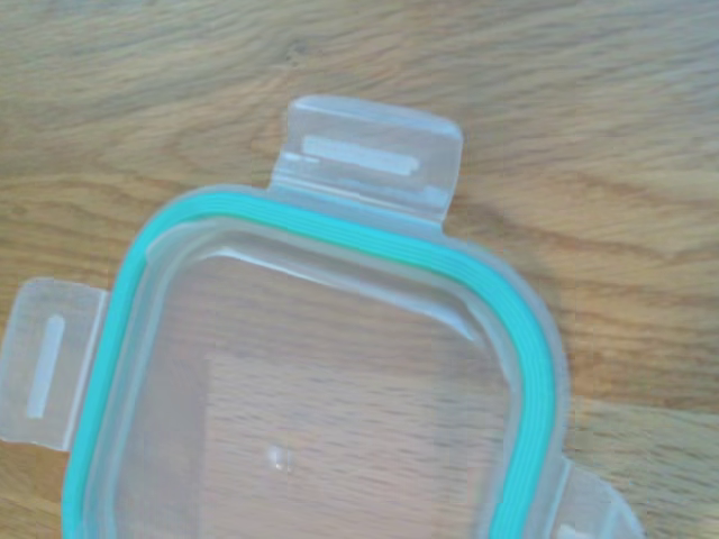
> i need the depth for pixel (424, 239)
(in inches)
The depth of pixel (424, 239) is 6.3 inches.
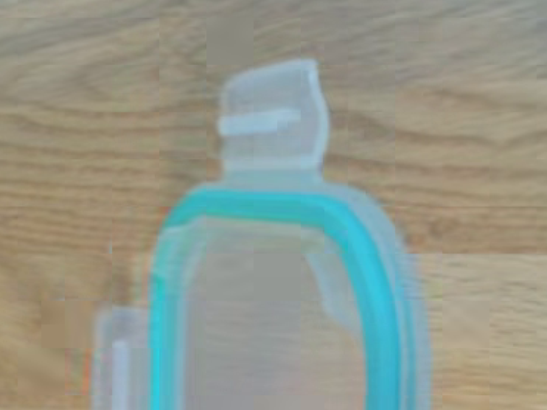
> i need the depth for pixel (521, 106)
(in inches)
The depth of pixel (521, 106) is 10.1 inches.
